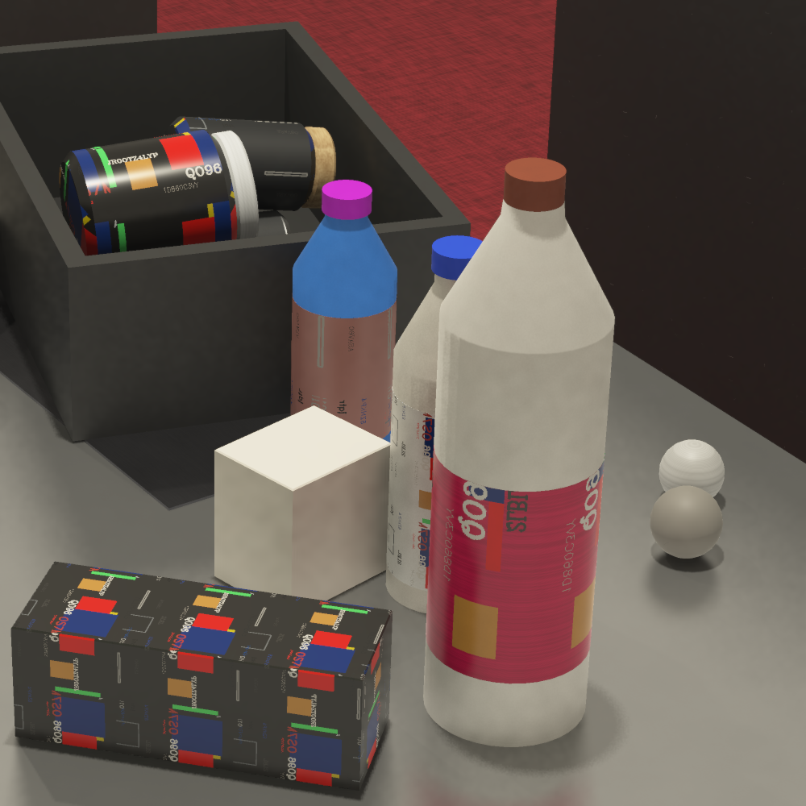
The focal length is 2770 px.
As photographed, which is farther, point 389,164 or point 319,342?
point 389,164

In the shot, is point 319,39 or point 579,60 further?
point 319,39

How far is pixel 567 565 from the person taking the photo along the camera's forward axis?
1417 millimetres

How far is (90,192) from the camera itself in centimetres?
177.0

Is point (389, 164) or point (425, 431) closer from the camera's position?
point (425, 431)

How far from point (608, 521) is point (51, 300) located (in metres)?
0.379

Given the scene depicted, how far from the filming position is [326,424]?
62.63 inches

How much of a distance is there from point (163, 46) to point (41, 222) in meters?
0.328

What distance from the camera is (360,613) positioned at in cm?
144.2

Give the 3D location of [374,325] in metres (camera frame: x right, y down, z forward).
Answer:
(-0.017, -0.047, 1.675)

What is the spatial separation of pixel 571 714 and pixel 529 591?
0.301 feet

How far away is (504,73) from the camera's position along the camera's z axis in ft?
15.997

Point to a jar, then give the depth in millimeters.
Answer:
(159, 193), 1780 millimeters

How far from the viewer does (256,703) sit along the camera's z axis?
4.620ft

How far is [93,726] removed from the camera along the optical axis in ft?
4.717

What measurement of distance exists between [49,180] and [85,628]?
0.696m

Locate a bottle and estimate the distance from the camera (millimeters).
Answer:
[345,314], 1665 millimeters

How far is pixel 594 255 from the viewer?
2377 millimetres

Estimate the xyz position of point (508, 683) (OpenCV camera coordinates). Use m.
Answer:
(0.055, 0.146, 1.440)
